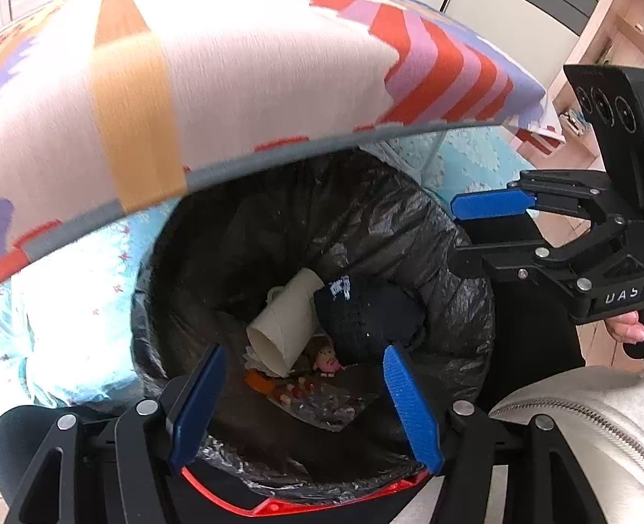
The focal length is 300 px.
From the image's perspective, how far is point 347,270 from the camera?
287 mm

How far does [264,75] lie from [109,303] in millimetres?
290

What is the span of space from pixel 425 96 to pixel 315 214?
14.4 cm

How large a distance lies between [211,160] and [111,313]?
10.10 inches

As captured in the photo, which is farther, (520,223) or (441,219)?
(520,223)

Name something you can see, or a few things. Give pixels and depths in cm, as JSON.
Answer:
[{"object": "table", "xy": [249, 64], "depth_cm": 8.6}, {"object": "cream cardboard tube", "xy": [284, 325], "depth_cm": 25.4}, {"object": "crinkled black plastic bag", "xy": [439, 234], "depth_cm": 23.3}]

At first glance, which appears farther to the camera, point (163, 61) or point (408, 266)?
point (408, 266)

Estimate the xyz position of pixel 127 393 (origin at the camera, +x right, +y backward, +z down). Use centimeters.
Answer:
(-19.5, -22.9, 13.1)

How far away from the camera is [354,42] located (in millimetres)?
107

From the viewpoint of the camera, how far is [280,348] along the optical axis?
24.5cm

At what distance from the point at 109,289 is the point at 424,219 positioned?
1.070 ft

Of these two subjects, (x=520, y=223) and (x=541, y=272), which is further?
(x=520, y=223)

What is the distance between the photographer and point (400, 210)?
0.24 metres

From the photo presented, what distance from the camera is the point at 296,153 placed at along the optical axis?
0.13 meters

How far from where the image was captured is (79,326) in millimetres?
240

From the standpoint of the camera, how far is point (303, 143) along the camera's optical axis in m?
0.12

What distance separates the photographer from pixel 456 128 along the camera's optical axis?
0.655ft

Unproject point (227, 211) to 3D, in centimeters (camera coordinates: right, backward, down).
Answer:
(-7.1, -21.5, -3.9)
